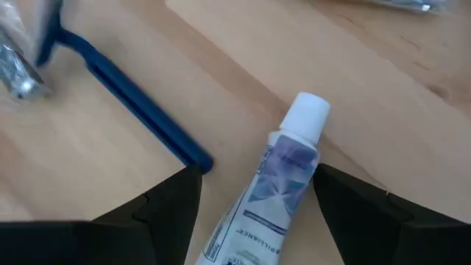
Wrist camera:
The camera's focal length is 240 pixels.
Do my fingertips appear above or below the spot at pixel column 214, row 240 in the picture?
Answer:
above
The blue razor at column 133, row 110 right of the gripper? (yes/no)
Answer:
no
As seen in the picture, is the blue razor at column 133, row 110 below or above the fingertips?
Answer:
above
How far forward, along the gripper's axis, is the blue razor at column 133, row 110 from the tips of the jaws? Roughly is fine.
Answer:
2cm
